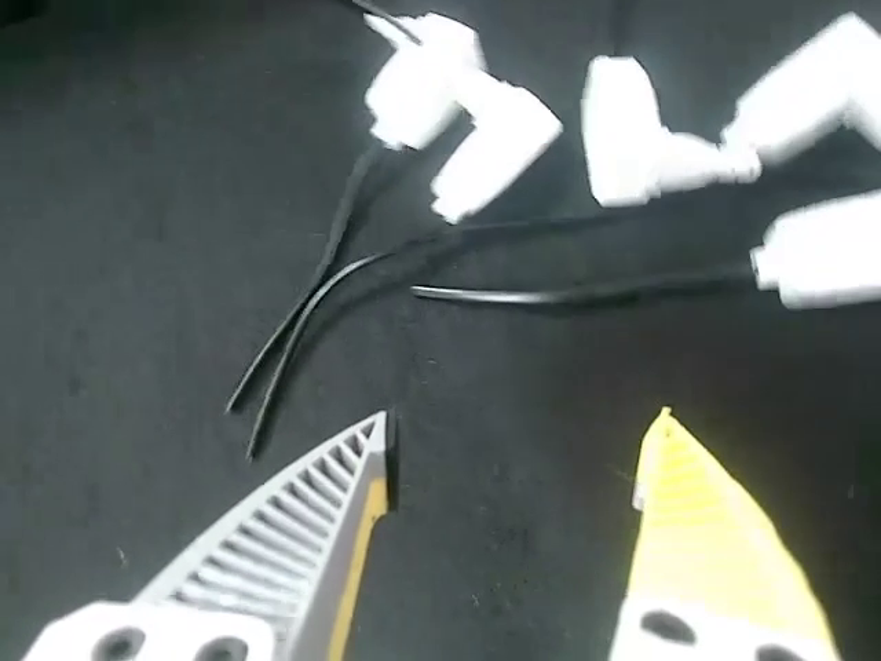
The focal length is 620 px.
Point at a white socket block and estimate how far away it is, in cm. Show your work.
Location: (826, 254)
Opposite edges: (812, 206), (827, 308)
Span in pixels = √((827 − 812)² + (308 − 206)²) = 103 px
Physical span ≈ 3.7 cm
Depth = focal length × physical span ÷ span in pixels = 620 × 3.7 ÷ 103 = 22.3 cm
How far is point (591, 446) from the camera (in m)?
0.230
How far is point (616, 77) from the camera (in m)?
0.237
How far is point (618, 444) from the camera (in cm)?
22.9
